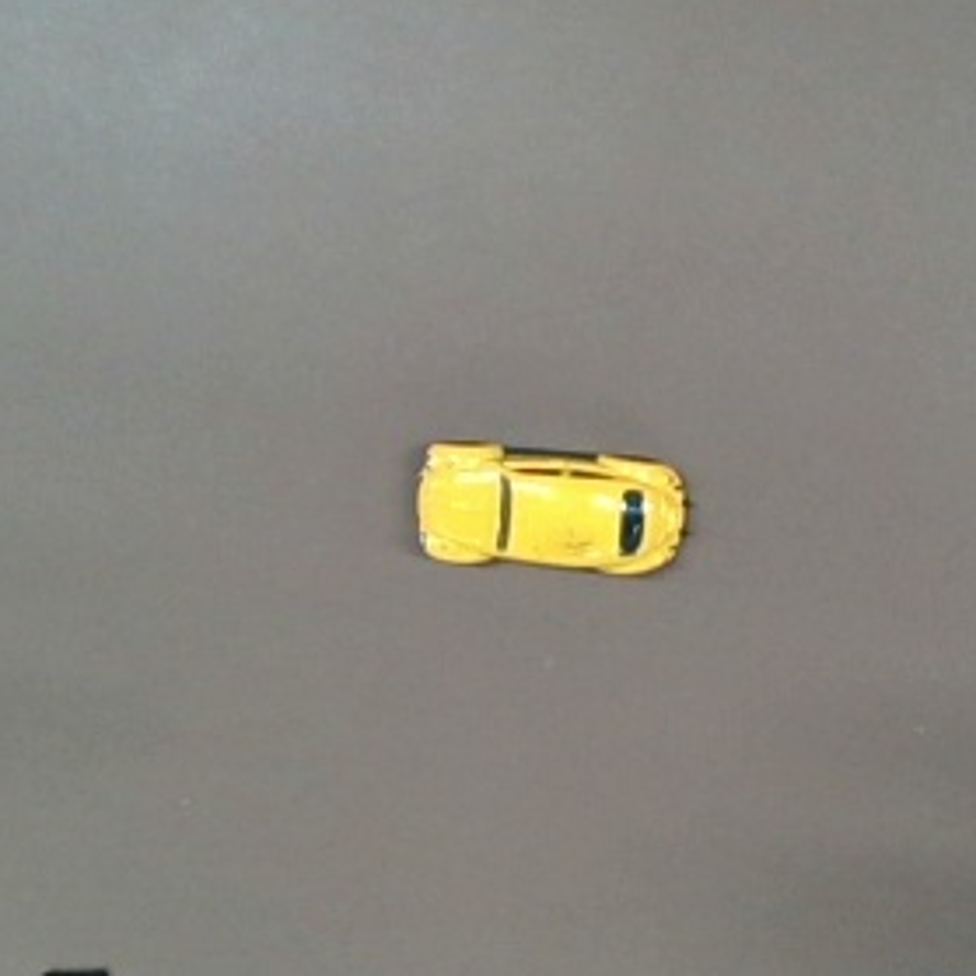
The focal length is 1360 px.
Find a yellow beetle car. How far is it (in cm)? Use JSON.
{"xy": [599, 512], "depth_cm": 52.5}
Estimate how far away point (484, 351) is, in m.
0.55
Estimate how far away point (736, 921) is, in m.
0.58
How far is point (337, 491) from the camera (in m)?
0.56
